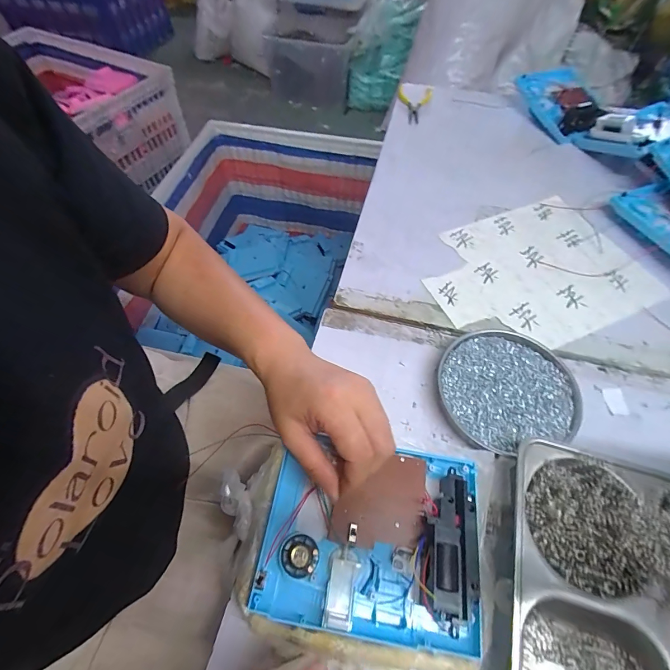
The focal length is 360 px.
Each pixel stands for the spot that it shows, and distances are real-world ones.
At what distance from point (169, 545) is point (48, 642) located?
10.5cm

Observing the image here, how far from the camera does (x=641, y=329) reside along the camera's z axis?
16.72 inches

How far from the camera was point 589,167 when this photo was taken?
0.589 m

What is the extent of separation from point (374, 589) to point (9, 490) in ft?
0.786

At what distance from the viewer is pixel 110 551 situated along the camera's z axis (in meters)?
0.347

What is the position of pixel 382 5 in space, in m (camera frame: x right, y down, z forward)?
(0.236, -1.625, 1.793)

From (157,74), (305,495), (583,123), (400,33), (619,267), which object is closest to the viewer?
(305,495)

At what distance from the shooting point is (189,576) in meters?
0.358

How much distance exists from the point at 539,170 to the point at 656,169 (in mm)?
152

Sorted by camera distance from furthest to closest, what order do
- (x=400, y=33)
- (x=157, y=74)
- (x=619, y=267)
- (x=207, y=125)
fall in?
(x=400, y=33) → (x=157, y=74) → (x=207, y=125) → (x=619, y=267)

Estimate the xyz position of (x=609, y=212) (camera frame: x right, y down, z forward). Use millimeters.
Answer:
(396, -177, 524)

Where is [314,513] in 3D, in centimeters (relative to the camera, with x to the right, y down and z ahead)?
(-1.7, 14.6, 29.8)

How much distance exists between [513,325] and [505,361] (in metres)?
0.052

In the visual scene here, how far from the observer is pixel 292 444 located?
0.891 ft

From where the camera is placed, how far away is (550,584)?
27.1 centimetres

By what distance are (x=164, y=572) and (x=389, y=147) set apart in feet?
2.195

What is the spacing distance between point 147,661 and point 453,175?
73.7 centimetres

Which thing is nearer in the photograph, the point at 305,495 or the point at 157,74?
the point at 305,495

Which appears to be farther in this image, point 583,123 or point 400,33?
point 400,33

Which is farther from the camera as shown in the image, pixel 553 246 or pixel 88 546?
pixel 553 246

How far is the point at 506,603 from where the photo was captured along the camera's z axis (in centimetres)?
28.7

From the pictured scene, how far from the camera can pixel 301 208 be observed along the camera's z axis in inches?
52.76

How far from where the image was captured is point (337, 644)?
24.7 centimetres
